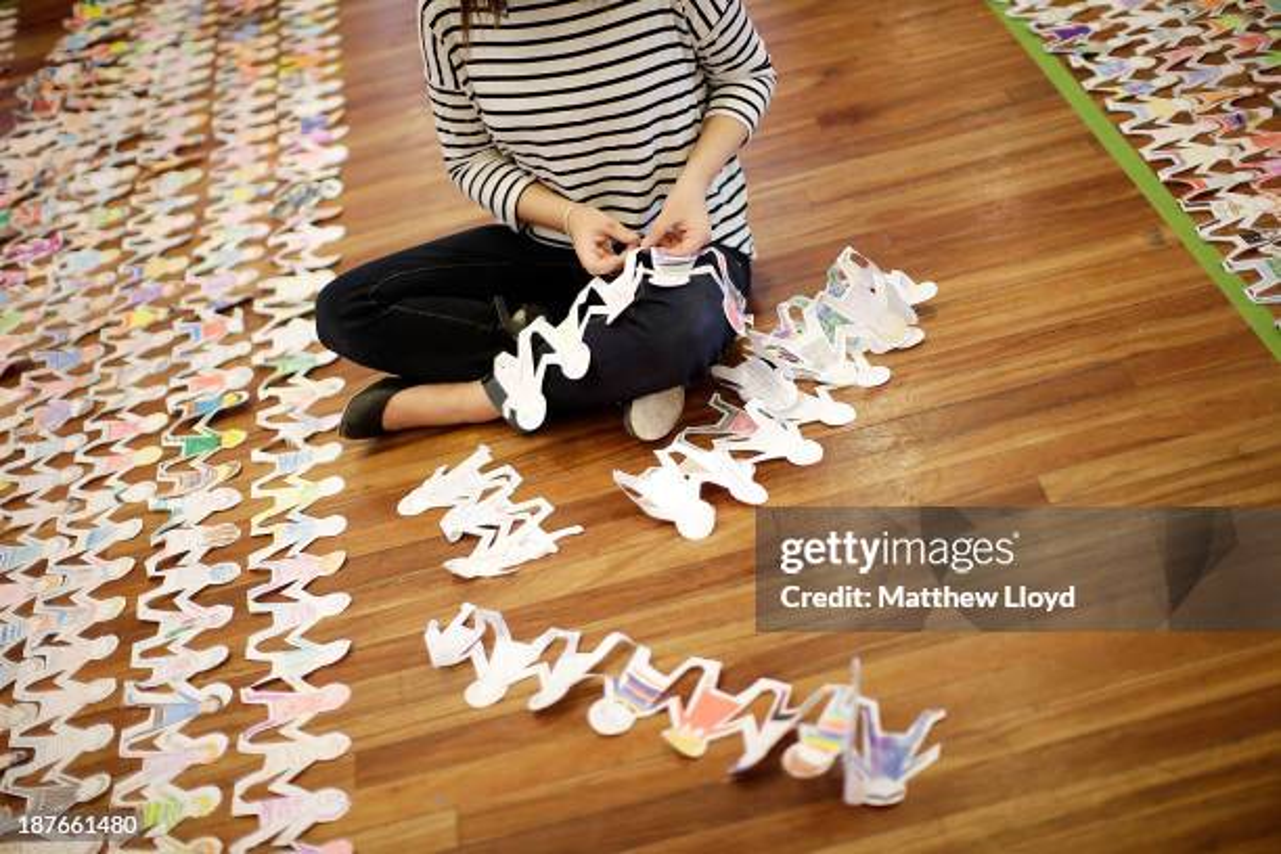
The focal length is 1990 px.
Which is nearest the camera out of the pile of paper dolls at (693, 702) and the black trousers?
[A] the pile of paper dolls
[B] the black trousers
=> [A]
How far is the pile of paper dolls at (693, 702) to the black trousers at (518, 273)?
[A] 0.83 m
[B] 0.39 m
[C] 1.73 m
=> [A]
